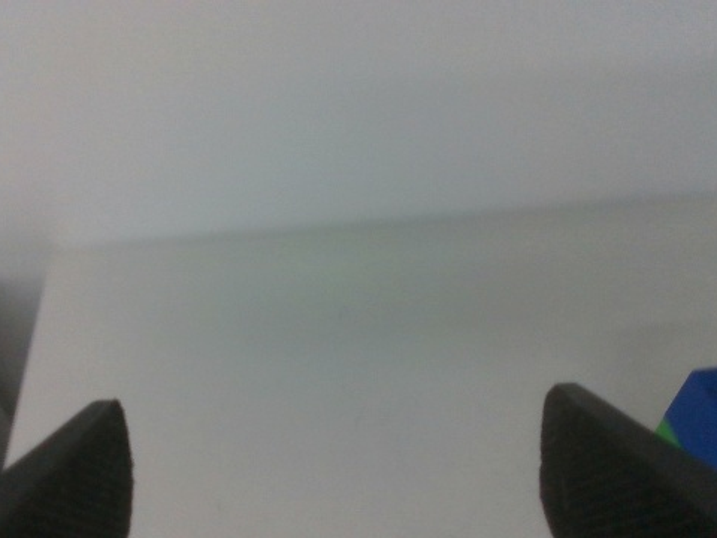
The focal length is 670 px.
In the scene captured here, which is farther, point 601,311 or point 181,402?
point 601,311

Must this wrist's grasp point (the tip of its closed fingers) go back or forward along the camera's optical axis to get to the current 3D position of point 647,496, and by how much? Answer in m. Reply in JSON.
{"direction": "back", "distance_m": 0.032}

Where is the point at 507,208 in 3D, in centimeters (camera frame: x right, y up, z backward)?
(16.1, 6.6, -74.5)

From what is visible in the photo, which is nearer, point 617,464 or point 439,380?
point 617,464

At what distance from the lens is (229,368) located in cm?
60.4

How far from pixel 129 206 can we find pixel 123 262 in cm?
6.1

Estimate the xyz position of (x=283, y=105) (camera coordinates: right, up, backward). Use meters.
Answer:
(-0.069, 0.151, -0.621)

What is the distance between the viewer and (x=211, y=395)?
0.58 meters

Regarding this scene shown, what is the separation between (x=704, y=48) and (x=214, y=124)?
1.495ft

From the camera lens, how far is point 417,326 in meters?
0.64

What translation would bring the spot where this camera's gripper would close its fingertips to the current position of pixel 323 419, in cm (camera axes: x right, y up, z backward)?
(-2.8, -9.7, -44.8)

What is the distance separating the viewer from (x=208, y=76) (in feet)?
1.94

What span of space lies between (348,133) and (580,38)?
0.729 feet

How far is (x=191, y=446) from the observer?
1.800 ft

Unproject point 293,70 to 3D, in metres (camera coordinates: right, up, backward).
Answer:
(-0.058, 0.175, -0.597)

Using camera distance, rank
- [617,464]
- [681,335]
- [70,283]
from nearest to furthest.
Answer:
[617,464] < [681,335] < [70,283]

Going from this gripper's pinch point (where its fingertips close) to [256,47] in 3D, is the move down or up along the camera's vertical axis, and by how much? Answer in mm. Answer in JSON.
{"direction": "up", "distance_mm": 219}

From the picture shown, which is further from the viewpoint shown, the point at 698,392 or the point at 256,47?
the point at 256,47

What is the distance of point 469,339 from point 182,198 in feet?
1.04

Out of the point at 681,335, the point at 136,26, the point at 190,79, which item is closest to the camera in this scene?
the point at 136,26

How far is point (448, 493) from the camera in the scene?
1.710ft

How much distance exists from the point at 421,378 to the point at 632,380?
0.18m

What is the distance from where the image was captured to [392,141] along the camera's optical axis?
66.4 centimetres

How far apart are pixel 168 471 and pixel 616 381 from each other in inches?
15.07

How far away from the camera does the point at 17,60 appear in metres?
0.56

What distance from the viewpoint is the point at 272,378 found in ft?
1.95

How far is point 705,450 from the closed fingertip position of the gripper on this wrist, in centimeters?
36.8
